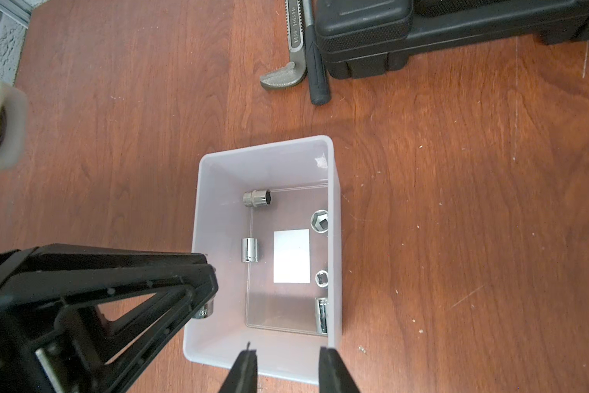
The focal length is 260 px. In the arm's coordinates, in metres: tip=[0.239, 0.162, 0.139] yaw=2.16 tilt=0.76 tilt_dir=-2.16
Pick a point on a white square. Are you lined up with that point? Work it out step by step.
White square: at (293, 239)
Spot straight below the gripper: (345, 320)
Error right in the picture ≈ -0.047 m
Error up in the picture ≈ 0.064 m
Picture right, in the arm's axes = (cos(yaw), sin(yaw)) = (cos(2.16), sin(2.16)) = (-0.556, 0.831)
Picture up, in the arm's axes = (-sin(yaw), cos(yaw)) = (-0.831, -0.556)
Move = error right * picture right + error up * picture up = -0.047 * (-0.556, 0.831) + 0.064 * (-0.831, -0.556) = (-0.027, -0.075) m
Target = tip + move = (0.239, 0.162) + (-0.027, -0.075) = (0.212, 0.087) m
Distance to move = sqrt((-0.027)^2 + (-0.075)^2) = 0.080 m
Lined up (within 0.02 m)? 0.080 >= 0.02, so no
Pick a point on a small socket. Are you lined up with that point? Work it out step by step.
Small socket: at (257, 198)
Spot straight below the gripper: (345, 320)
Error right in the picture ≈ -0.078 m
Error up in the picture ≈ 0.100 m
Picture right, in the arm's axes = (cos(yaw), sin(yaw)) = (cos(2.16), sin(2.16)) = (-0.556, 0.831)
Picture up, in the arm's axes = (-sin(yaw), cos(yaw)) = (-0.831, -0.556)
Move = error right * picture right + error up * picture up = -0.078 * (-0.556, 0.831) + 0.100 * (-0.831, -0.556) = (-0.040, -0.120) m
Target = tip + move = (0.239, 0.162) + (-0.040, -0.120) = (0.199, 0.042) m
Distance to move = sqrt((-0.040)^2 + (-0.120)^2) = 0.126 m
Lined up (within 0.02 m)? 0.126 >= 0.02, so no
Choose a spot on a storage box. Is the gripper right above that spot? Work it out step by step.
Storage box: at (264, 311)
Spot straight below the gripper: (345, 320)
Error right in the picture ≈ -0.075 m
Error up in the picture ≈ 0.003 m
Picture right, in the arm's axes = (cos(yaw), sin(yaw)) = (cos(2.16), sin(2.16)) = (-0.556, 0.831)
Picture up, in the arm's axes = (-sin(yaw), cos(yaw)) = (-0.831, -0.556)
Move = error right * picture right + error up * picture up = -0.075 * (-0.556, 0.831) + 0.003 * (-0.831, -0.556) = (0.039, -0.064) m
Target = tip + move = (0.239, 0.162) + (0.039, -0.064) = (0.278, 0.098) m
Distance to move = sqrt(0.039^2 + (-0.064)^2) = 0.075 m
Lined up (within 0.02 m)? 0.075 >= 0.02, so no
